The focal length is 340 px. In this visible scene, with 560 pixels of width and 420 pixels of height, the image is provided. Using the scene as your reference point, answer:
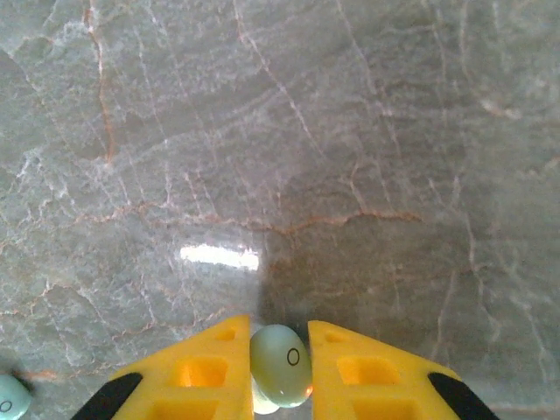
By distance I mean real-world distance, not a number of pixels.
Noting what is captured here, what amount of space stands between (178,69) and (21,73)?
0.163 feet

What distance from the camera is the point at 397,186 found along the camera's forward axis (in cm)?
7.5

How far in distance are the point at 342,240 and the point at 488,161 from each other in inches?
1.39

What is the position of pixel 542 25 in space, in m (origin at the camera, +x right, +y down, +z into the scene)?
(0.044, -0.031, 0.058)

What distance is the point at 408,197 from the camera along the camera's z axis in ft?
0.246

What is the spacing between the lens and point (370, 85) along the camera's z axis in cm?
6.9

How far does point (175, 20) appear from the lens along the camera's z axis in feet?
0.249

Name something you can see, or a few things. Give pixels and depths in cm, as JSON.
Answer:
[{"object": "grey marble tabletop", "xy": [350, 131], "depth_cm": 7.4}, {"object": "light teal earbud", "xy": [280, 368], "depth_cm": 8.2}]

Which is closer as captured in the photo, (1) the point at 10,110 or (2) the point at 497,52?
(2) the point at 497,52

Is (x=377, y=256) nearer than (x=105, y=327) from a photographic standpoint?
Yes

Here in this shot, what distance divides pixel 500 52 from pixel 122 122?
0.087m

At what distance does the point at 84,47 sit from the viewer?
0.085m

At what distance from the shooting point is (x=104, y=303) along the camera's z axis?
4.62 inches

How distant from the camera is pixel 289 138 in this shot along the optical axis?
0.078m

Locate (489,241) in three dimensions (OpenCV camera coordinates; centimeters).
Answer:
(4.4, 0.8, 7.3)

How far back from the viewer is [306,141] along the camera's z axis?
7.7 centimetres

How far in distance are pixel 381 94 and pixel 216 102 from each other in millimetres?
37

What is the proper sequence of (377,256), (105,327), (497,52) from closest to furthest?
(497,52)
(377,256)
(105,327)
